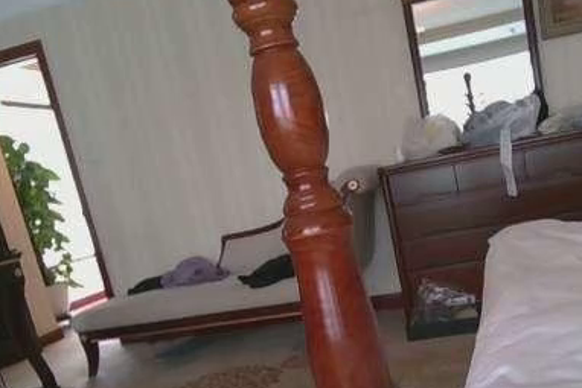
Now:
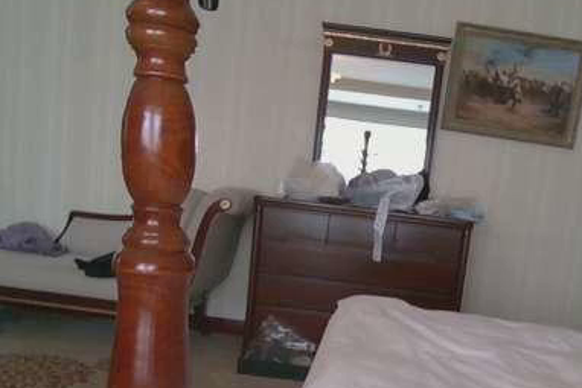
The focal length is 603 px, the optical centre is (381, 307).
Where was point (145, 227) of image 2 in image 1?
[300, 193]
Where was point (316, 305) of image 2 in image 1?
[465, 256]
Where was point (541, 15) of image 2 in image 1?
out of view
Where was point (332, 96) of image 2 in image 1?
[423, 51]
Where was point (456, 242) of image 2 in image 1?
out of view
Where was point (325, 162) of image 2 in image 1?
[434, 114]
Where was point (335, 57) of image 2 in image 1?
[415, 7]
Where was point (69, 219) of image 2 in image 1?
[222, 244]
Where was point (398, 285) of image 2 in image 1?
[542, 213]
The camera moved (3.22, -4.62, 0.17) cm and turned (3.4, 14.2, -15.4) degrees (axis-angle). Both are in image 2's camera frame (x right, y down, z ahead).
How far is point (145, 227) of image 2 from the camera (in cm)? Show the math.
Match in image 1: (300, 193)
Lens distortion: small
Without the rotation = (300, 193) rotated by (-3.4, -14.2, 15.4) degrees = (174, 185)
Shift in y = 185 - 227 = -42 px
Pixels from centre = 185 - 307 = -122 px
Depth = (focal length × move down - pixels from centre × move ahead) / shift = (603 × (-4.62) - (-122) × 0.17) / (-42) = (-2785.86 - (-20.74)) / (-42) = -2765.12 / (-42) = 65.8 cm
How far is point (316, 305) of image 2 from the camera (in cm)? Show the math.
Match in image 1: (465, 256)
Lens distortion: small
Without the rotation = (465, 256) rotated by (-3.4, -14.2, 15.4) degrees = (322, 296)
Shift in y = 296 - 305 = -9 px, too small to triangulate
Depth by eye ≈ 326.5 cm
